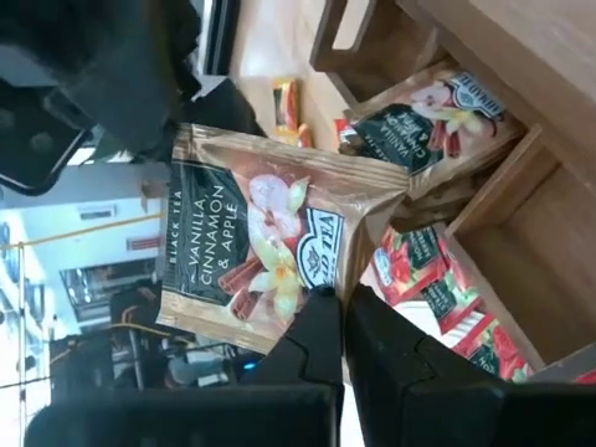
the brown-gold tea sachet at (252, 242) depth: 0.117 meters.
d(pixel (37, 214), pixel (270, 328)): 5.181 meters.
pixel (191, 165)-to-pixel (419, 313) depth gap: 0.177 meters.
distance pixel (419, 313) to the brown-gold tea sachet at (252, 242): 0.216 meters.
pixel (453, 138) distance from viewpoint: 0.188 meters.
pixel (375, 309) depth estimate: 0.088 meters.
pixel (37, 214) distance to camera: 4.423 meters.
